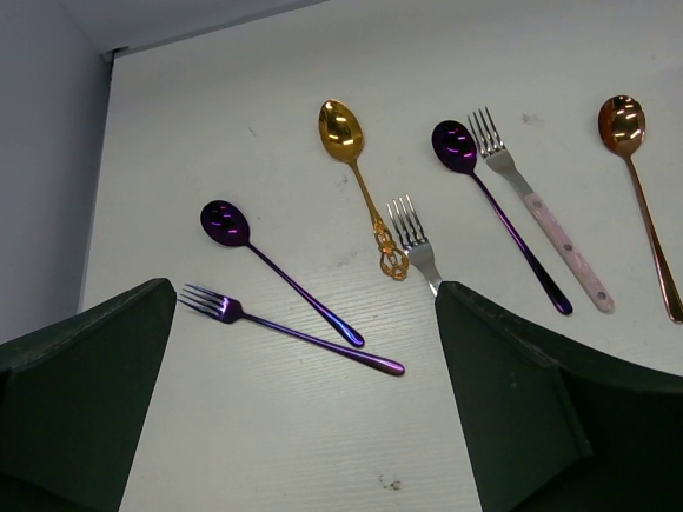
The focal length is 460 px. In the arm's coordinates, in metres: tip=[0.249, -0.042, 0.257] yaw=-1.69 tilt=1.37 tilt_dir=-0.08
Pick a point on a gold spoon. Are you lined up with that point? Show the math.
Gold spoon: pixel (342, 130)
Where the gripper would land, going straight down: (381, 401)
Error right in the image ≈ -0.022 m
Error up in the image ≈ 0.258 m
Image right, in the arm's axes = (cos(yaw), sin(yaw)) = (cos(-1.69), sin(-1.69)) = (-0.119, -0.993)
Image up, in the arm's axes = (-sin(yaw), cos(yaw)) = (0.993, -0.119)
Move = error right × image right + error up × image up = -0.022 × (-0.119, -0.993) + 0.258 × (0.993, -0.119) = (0.259, -0.009) m
Target = tip + move = (0.249, -0.042) + (0.259, -0.009) = (0.508, -0.051) m
Length of the move = √(0.259² + (-0.009)²) = 0.259 m
Lined up (within 0.02 m)? 0.259 ≥ 0.02, so no
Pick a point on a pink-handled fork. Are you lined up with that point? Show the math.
Pink-handled fork: pixel (538, 212)
Where the gripper would land, going straight down: (381, 401)
Error right in the image ≈ 0.149 m
Error up in the image ≈ 0.154 m
Image right, in the arm's axes = (cos(yaw), sin(yaw)) = (cos(-1.69), sin(-1.69)) = (-0.119, -0.993)
Image up, in the arm's axes = (-sin(yaw), cos(yaw)) = (0.993, -0.119)
Move = error right × image right + error up × image up = 0.149 × (-0.119, -0.993) + 0.154 × (0.993, -0.119) = (0.135, -0.166) m
Target = tip + move = (0.249, -0.042) + (0.135, -0.166) = (0.384, -0.208) m
Length of the move = √(0.135² + (-0.166)²) = 0.214 m
Lined up (within 0.02 m)? 0.214 ≥ 0.02, so no
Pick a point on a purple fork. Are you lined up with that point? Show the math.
Purple fork: pixel (291, 330)
Where the gripper would land, going straight down: (381, 401)
Error right in the image ≈ -0.075 m
Error up in the image ≈ 0.063 m
Image right, in the arm's axes = (cos(yaw), sin(yaw)) = (cos(-1.69), sin(-1.69)) = (-0.119, -0.993)
Image up, in the arm's axes = (-sin(yaw), cos(yaw)) = (0.993, -0.119)
Move = error right × image right + error up × image up = -0.075 × (-0.119, -0.993) + 0.063 × (0.993, -0.119) = (0.071, 0.067) m
Target = tip + move = (0.249, -0.042) + (0.071, 0.067) = (0.320, 0.025) m
Length of the move = √(0.071² + 0.067²) = 0.098 m
Lined up (within 0.02 m)? 0.098 ≥ 0.02, so no
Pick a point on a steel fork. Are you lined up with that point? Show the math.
Steel fork: pixel (409, 230)
Where the gripper would land, going straight down: (381, 401)
Error right in the image ≈ 0.035 m
Error up in the image ≈ 0.150 m
Image right, in the arm's axes = (cos(yaw), sin(yaw)) = (cos(-1.69), sin(-1.69)) = (-0.119, -0.993)
Image up, in the arm's axes = (-sin(yaw), cos(yaw)) = (0.993, -0.119)
Move = error right × image right + error up × image up = 0.035 × (-0.119, -0.993) + 0.150 × (0.993, -0.119) = (0.145, -0.053) m
Target = tip + move = (0.249, -0.042) + (0.145, -0.053) = (0.394, -0.095) m
Length of the move = √(0.145² + (-0.053)²) = 0.154 m
Lined up (within 0.02 m)? 0.154 ≥ 0.02, so no
